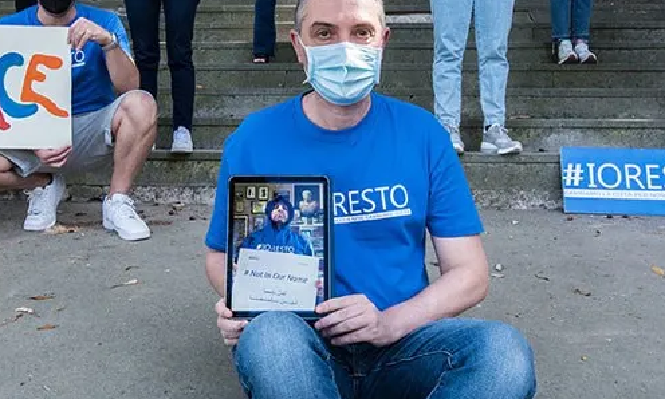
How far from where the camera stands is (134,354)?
3.15m

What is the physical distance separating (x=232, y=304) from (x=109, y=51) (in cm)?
267

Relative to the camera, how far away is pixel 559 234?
16.2 feet

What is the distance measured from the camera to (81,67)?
4.73m

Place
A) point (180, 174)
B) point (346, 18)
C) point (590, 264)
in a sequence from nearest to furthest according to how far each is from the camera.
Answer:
point (346, 18)
point (590, 264)
point (180, 174)

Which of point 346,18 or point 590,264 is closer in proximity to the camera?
point 346,18

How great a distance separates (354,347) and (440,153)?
0.53 meters

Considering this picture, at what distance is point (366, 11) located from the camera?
95.9 inches

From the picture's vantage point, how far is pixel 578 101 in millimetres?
6813

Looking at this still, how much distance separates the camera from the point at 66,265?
4.16 meters

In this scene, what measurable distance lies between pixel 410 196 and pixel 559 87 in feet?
16.5

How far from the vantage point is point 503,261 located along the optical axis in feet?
14.5

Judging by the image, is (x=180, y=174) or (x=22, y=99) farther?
(x=180, y=174)

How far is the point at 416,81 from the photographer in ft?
23.0

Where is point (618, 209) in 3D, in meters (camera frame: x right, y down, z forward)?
(1.58, 0.05, 5.42)

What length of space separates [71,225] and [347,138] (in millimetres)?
2830

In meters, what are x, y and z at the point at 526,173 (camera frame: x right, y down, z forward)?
(1.10, -0.16, 5.58)

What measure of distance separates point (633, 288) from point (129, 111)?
245 cm

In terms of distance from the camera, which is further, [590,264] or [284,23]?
[284,23]

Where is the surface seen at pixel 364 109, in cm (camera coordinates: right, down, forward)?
(8, -23, 243)

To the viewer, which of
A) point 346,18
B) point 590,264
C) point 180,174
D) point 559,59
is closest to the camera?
point 346,18

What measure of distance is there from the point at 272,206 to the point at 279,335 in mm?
290

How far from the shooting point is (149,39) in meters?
5.51
